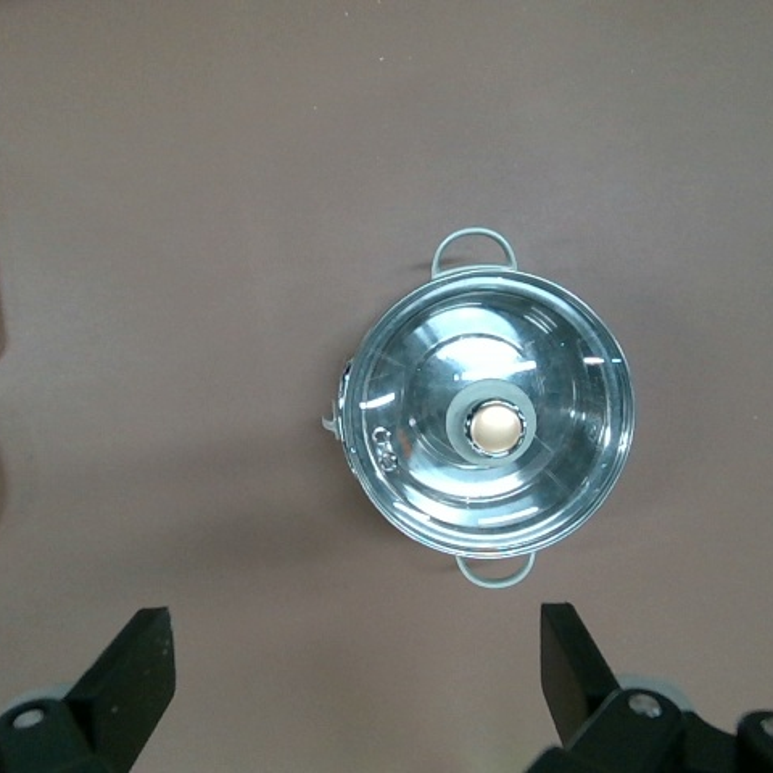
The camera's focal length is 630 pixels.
(1) how far do the fingers have to go forward to get to the pot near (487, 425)
Solution: 0.302 metres.
(2) The pot: left or right of the hand?
Solution: Right.
